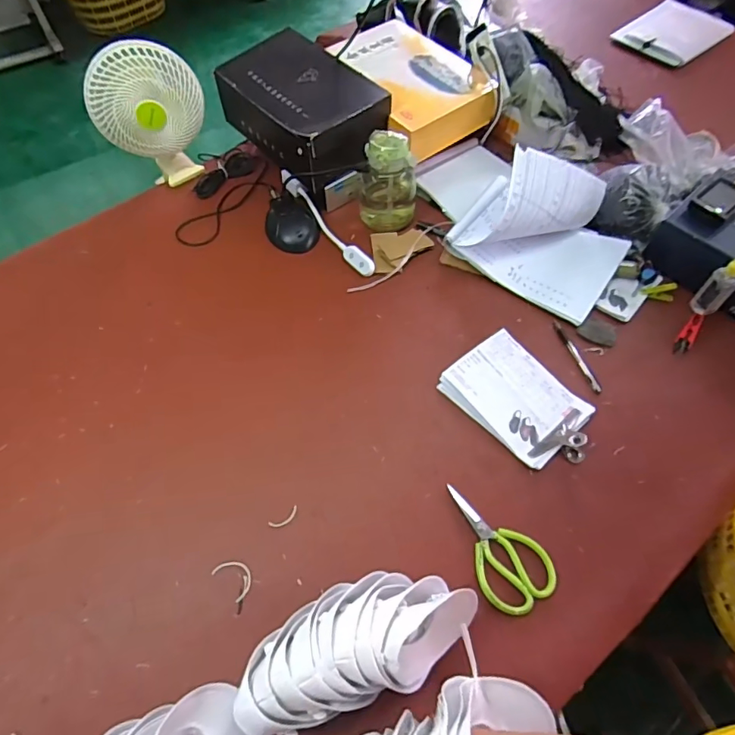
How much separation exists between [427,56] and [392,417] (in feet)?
2.742

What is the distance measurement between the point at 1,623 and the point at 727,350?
1202 mm

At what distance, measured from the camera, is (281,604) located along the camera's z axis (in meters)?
0.678

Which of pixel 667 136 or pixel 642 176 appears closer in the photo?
pixel 642 176

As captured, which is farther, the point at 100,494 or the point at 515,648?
the point at 100,494

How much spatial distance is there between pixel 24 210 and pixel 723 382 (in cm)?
246.0

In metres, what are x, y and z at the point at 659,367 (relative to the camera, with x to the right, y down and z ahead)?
(0.503, -0.001, 0.849)

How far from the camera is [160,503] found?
29.54 inches

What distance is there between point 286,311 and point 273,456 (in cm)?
28.6

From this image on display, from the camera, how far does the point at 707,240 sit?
891mm

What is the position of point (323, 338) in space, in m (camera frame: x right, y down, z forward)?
(-0.081, -0.054, 0.905)

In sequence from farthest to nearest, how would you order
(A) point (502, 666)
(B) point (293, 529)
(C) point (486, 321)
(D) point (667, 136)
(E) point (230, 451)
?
(D) point (667, 136) → (C) point (486, 321) → (E) point (230, 451) → (B) point (293, 529) → (A) point (502, 666)

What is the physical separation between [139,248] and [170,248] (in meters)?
0.059

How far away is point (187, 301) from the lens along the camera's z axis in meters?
0.944

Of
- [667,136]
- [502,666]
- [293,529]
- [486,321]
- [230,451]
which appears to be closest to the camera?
[502,666]

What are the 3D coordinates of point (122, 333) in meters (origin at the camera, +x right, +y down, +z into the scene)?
(-0.454, -0.064, 0.913)

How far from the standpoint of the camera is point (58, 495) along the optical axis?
749 millimetres

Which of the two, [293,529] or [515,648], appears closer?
[515,648]

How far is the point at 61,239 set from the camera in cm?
100.7

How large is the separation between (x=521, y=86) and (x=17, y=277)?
3.657 ft

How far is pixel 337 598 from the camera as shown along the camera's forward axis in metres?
0.606

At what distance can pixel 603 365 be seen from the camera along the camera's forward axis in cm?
84.0

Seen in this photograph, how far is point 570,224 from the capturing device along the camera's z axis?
0.993 m
